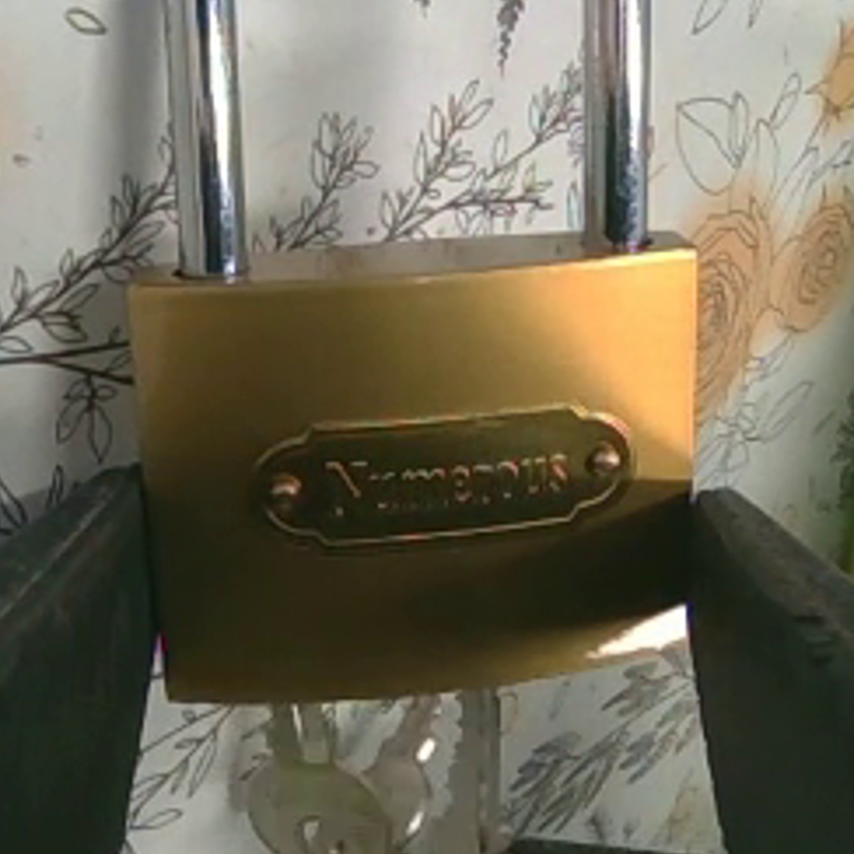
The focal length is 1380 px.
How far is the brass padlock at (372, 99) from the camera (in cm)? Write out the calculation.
Real size ~ 4.6 cm
Endpoints: (173, 99), (645, 99)
Apparent size = 645 - 173 = 472 px
Depth = focal length * real size / apparent size = 1380 * 4.6 / 472 = 13.4 cm
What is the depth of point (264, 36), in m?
0.145
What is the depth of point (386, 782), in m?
0.167
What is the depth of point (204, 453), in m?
0.132
